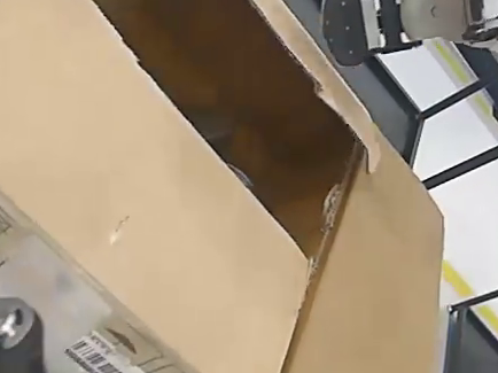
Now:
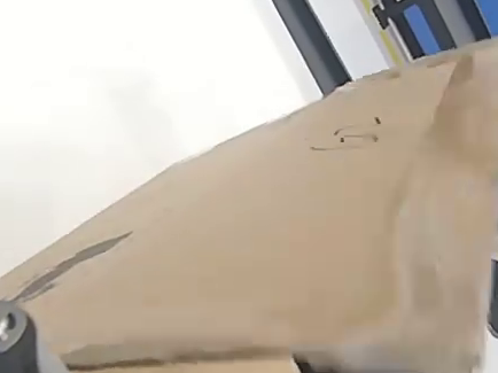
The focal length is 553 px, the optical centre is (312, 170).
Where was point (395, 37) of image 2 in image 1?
out of view
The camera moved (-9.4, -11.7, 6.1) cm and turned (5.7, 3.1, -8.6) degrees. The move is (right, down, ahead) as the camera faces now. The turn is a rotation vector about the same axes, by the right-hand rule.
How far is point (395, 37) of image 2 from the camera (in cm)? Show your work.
Same point in image 1: out of view, so can't triangulate
Estimated depth ≈ 321.0 cm
